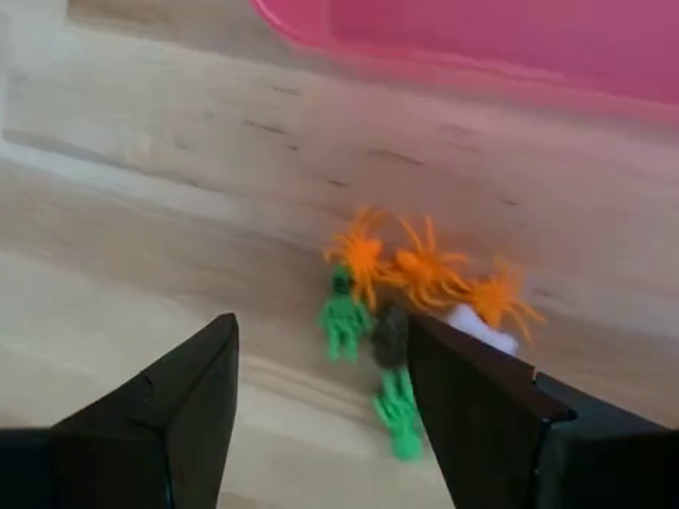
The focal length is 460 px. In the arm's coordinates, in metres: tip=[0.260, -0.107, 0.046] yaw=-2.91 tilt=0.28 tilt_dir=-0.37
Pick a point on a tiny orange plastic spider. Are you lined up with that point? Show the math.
Tiny orange plastic spider: pixel (357, 252)
Spot straight below the gripper: (350, 280)
Offset right in the image: about 0.001 m
Offset up in the image: about 0.010 m
Image right, in the arm's axes = (cos(yaw), sin(yaw)) = (cos(-2.91), sin(-2.91)) = (-0.973, -0.230)
Image up, in the arm's axes = (-sin(yaw), cos(yaw)) = (0.230, -0.973)
Move = offset right * image right + offset up * image up = 0.001 * (-0.973, -0.230) + 0.010 * (0.230, -0.973) = (0.001, -0.010) m
New position = tip + move = (0.260, -0.107) + (0.001, -0.010) = (0.261, -0.117) m
Distance to move = sqrt(0.001^2 + (-0.010)^2) = 0.010 m
Lined up (within 0.02 m)? 0.010 < 0.02, so yes
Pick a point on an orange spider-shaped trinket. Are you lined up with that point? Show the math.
Orange spider-shaped trinket: pixel (492, 297)
Spot straight below the gripper: (350, 280)
Offset right in the image: about 0.046 m
Offset up in the image: about -0.004 m
Image right, in the arm's axes = (cos(yaw), sin(yaw)) = (cos(-2.91), sin(-2.91)) = (-0.973, -0.230)
Image up, in the arm's axes = (-sin(yaw), cos(yaw)) = (0.230, -0.973)
Move = offset right * image right + offset up * image up = 0.046 * (-0.973, -0.230) + (-0.004) * (0.230, -0.973) = (-0.046, -0.007) m
New position = tip + move = (0.260, -0.107) + (-0.046, -0.007) = (0.214, -0.114) m
Distance to move = sqrt((-0.046)^2 + (-0.007)^2) = 0.047 m
Lined up (within 0.02 m)? 0.047 >= 0.02, so no
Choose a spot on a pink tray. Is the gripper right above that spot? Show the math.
Pink tray: pixel (611, 55)
Spot straight below the gripper: (350, 280)
Offset right in the image: about 0.073 m
Offset up in the image: about 0.070 m
Image right, in the arm's axes = (cos(yaw), sin(yaw)) = (cos(-2.91), sin(-2.91)) = (-0.973, -0.230)
Image up, in the arm's axes = (-sin(yaw), cos(yaw)) = (0.230, -0.973)
Move = offset right * image right + offset up * image up = 0.073 * (-0.973, -0.230) + 0.070 * (0.230, -0.973) = (-0.055, -0.085) m
New position = tip + move = (0.260, -0.107) + (-0.055, -0.085) = (0.205, -0.192) m
Distance to move = sqrt((-0.055)^2 + (-0.085)^2) = 0.101 m
Lined up (within 0.02 m)? 0.101 >= 0.02, so no
